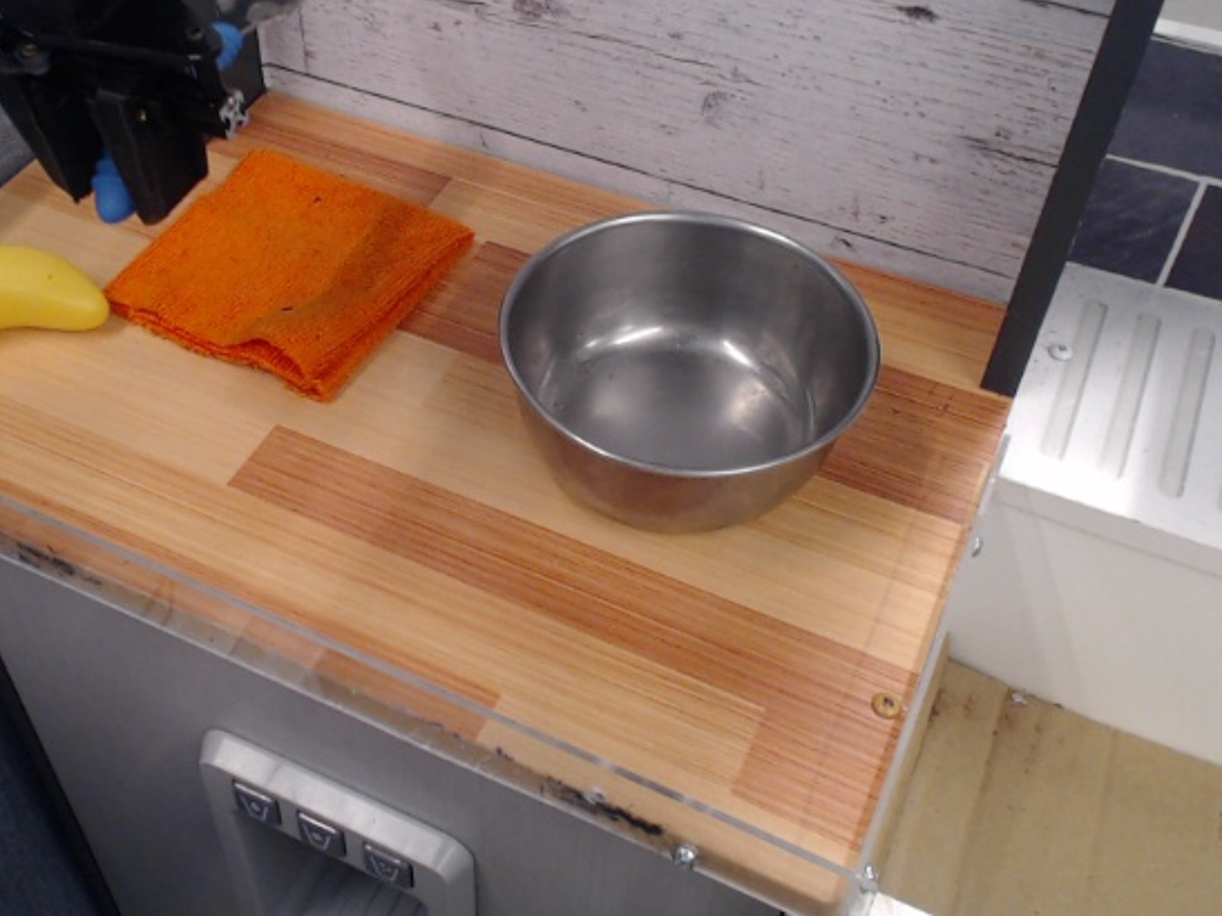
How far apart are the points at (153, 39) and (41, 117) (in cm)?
5.8
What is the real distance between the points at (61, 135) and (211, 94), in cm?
6.8
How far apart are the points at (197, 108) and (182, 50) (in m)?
0.02
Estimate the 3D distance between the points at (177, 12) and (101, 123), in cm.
6.9
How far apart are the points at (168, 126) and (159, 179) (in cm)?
1.7
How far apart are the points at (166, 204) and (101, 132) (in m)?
0.04
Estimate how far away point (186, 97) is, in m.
0.37
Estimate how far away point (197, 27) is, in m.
0.36
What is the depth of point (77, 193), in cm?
42.0
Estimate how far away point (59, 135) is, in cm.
40.5
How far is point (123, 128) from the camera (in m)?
0.38
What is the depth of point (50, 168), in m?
0.41
